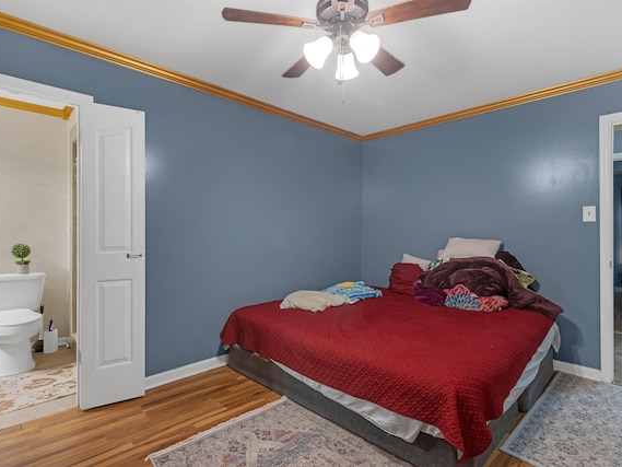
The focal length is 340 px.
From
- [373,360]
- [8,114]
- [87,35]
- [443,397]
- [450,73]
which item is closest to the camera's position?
[443,397]

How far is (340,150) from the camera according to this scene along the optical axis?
4.26m

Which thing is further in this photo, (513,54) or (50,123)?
(50,123)

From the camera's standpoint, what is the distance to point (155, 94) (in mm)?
2691

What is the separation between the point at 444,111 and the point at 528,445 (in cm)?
298

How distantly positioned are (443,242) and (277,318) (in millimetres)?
2111

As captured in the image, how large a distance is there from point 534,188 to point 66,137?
188 inches

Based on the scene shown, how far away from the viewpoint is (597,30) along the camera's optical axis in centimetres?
212

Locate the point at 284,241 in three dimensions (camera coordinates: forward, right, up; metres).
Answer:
(3.62, -0.28, -0.08)

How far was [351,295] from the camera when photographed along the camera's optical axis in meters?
3.26

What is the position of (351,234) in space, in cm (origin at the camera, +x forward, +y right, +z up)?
(440, 53, -1)

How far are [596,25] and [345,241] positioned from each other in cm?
296

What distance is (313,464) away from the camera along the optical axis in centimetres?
174

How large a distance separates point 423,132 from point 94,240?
3.40 m

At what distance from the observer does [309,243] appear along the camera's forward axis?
389cm

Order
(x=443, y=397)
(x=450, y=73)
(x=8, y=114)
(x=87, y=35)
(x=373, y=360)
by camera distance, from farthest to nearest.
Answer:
(x=8, y=114), (x=450, y=73), (x=87, y=35), (x=373, y=360), (x=443, y=397)

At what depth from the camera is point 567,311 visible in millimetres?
2899

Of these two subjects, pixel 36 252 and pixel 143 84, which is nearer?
pixel 143 84

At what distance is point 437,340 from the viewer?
2.03 meters

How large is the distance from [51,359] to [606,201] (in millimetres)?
5066

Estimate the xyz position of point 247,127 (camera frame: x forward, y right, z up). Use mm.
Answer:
(3281, -611, 1027)

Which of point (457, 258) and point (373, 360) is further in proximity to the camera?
point (457, 258)

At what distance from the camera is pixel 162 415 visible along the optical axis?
223 centimetres
